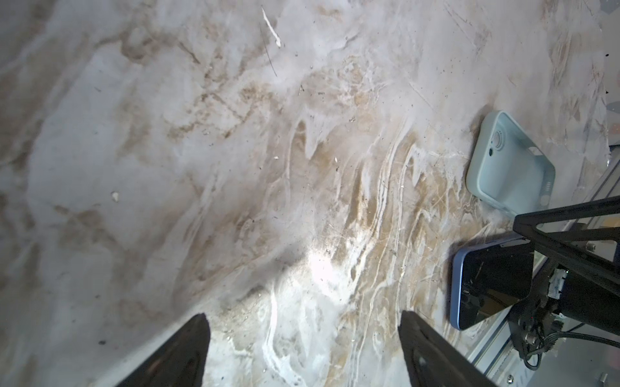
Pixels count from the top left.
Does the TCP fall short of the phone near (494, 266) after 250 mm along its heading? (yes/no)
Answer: No.
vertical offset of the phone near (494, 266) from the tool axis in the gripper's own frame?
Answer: 60 mm down.
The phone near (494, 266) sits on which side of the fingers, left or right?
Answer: right
